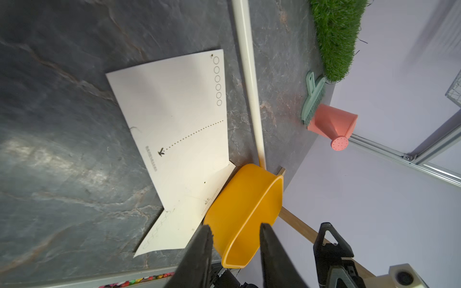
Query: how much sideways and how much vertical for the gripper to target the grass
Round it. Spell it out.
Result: right: sixteen centimetres; up: fourteen centimetres
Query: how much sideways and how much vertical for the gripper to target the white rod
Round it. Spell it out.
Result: right: two centimetres; up: seven centimetres
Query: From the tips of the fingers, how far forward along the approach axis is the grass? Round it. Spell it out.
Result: twenty-three centimetres
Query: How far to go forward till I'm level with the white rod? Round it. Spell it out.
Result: thirteen centimetres
